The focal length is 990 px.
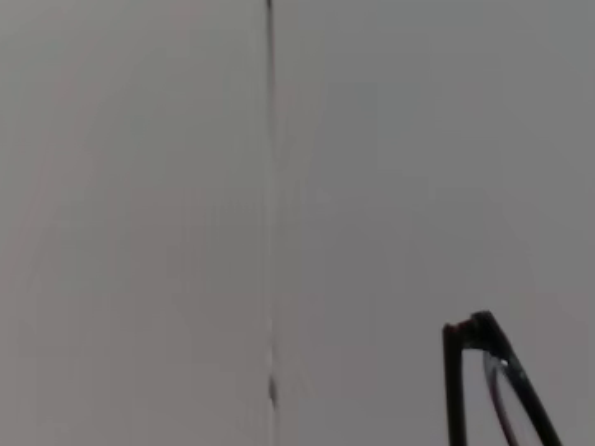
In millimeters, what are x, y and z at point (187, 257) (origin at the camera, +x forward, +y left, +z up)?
(703, 76, -24)

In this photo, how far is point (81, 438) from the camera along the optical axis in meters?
0.690

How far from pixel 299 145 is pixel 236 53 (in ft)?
0.263

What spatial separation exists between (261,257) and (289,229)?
0.028m

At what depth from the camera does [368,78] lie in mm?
721

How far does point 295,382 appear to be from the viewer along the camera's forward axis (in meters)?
0.702

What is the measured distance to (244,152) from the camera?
711 mm

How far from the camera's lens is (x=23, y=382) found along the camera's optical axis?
69.1cm

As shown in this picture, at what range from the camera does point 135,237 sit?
0.702 metres

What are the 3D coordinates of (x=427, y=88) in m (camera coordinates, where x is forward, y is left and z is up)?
(0.723, -0.095, 0.099)

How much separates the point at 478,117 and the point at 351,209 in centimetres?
11.7

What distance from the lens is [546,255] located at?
0.720 meters

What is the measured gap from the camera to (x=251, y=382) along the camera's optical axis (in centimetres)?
70.0

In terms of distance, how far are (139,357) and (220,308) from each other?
0.062 m

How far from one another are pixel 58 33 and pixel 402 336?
32.1 centimetres

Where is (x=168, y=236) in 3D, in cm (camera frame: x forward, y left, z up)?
(70.3, 8.8, -0.9)

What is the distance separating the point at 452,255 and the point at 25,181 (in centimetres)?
30.0

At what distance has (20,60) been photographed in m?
0.707
